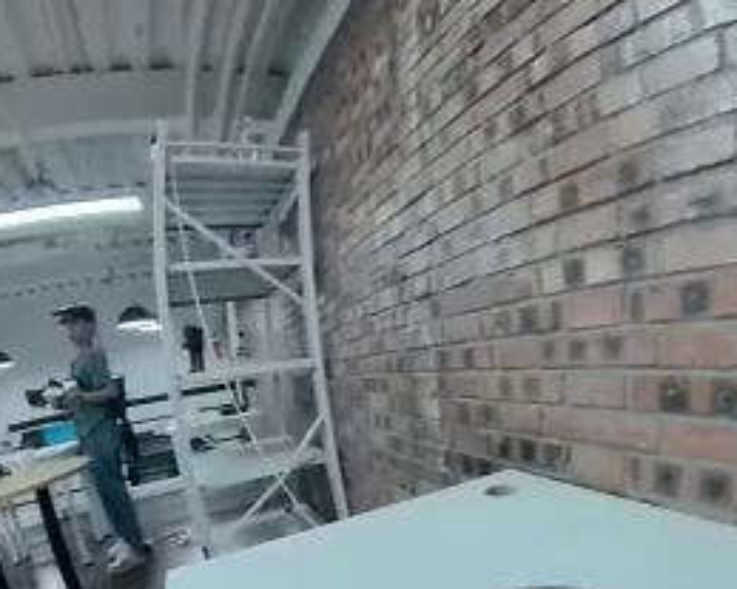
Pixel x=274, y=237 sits 2792 mm from the camera.
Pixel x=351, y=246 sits 1570 mm from the camera.
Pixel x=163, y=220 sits 1769 mm from the camera.
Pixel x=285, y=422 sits 2902 mm from the camera.
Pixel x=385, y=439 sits 1353 mm from the camera.
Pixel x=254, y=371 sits 1796 mm from the camera.
